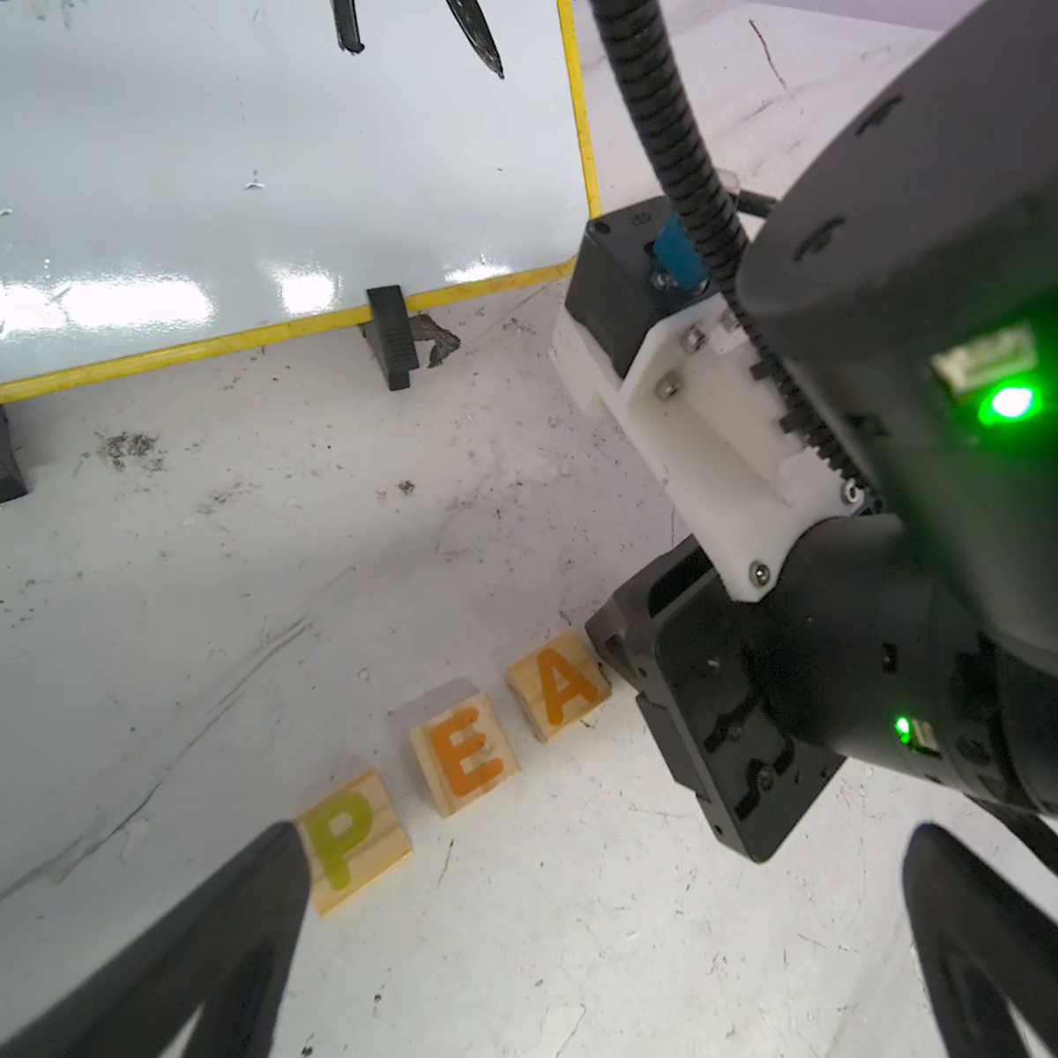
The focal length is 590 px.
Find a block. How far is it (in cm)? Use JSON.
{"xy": [354, 835], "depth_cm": 18.9}
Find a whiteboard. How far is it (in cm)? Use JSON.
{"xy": [72, 182], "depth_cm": 19.1}
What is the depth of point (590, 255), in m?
0.144
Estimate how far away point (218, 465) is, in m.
0.231
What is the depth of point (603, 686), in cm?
23.0
